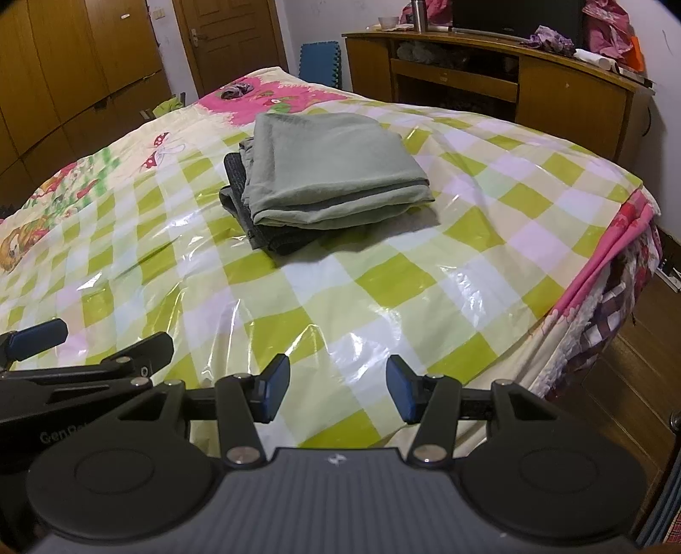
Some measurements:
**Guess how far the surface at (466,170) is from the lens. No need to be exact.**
~15 inches

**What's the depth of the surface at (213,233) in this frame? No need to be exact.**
~15 inches

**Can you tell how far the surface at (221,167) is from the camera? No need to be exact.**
~20 inches

